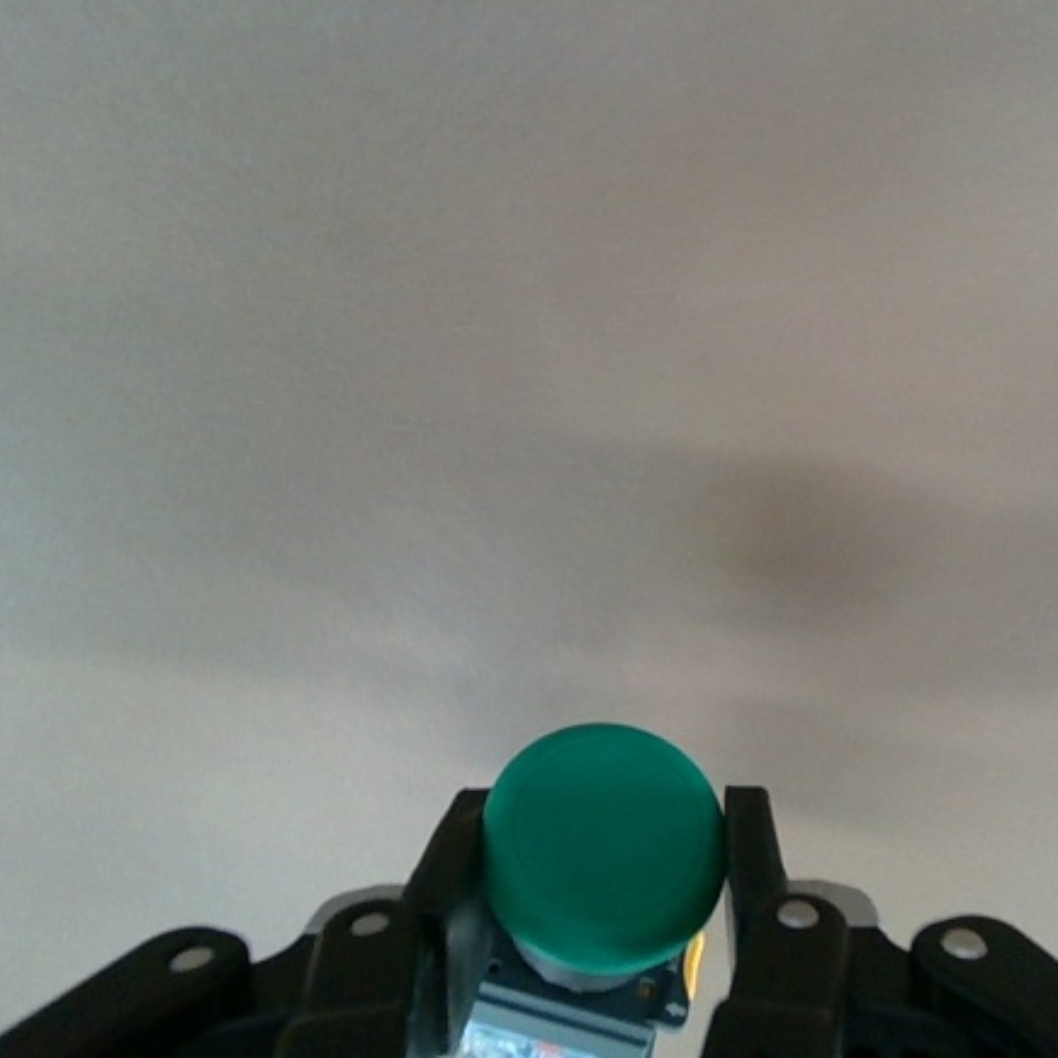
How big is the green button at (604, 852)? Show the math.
Actual size ≈ 3.6 cm
Edge pixels: (604, 726), (604, 974)
Size in the image = 974 - 726 = 248 px
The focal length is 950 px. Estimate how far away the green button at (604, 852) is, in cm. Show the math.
Depth = focal length * actual size / size in the image = 950 * 3.6 / 248 = 13.8 cm
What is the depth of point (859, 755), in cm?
21.8
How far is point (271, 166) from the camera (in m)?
0.153
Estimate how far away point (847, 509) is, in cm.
17.5
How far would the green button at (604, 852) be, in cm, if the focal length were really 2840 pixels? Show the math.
Depth = focal length * actual size / size in the image = 2840 * 3.6 / 248 = 41.2 cm
